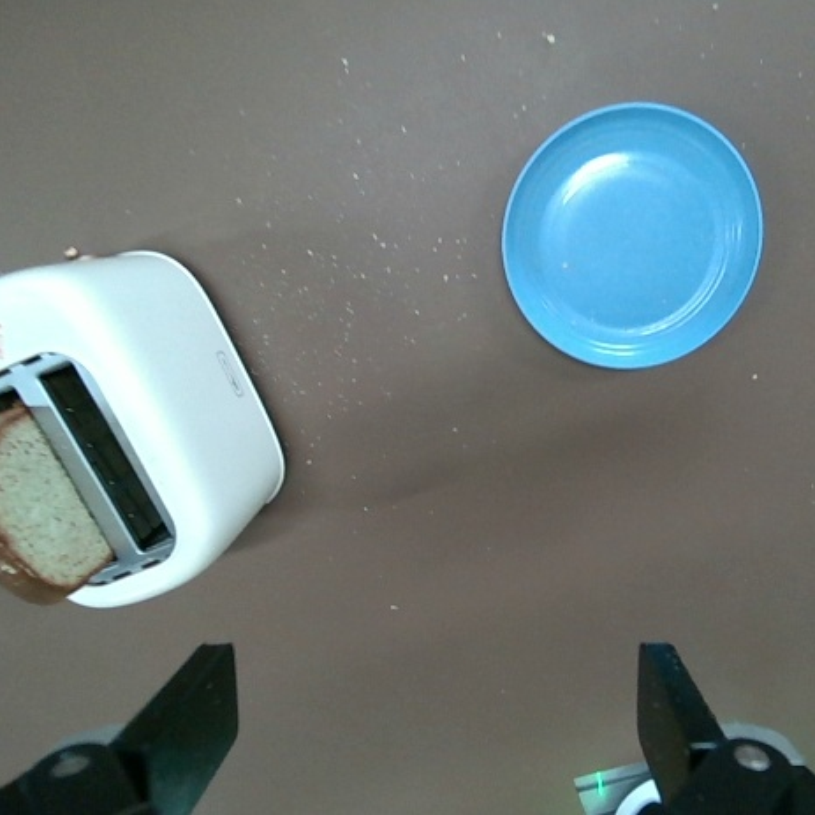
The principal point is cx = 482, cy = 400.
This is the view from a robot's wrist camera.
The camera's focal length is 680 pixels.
Operator: Relative to the camera, where is the toaster? Axes are x right, y down, z forward; units are inches.
Robot: -8.8, -1.3, 16.1
Operator: what's the x/y/z offset of the slice from the fingertips in inches? camera axes: x right, y down, z forward
Robot: -10.0, -0.3, 8.4
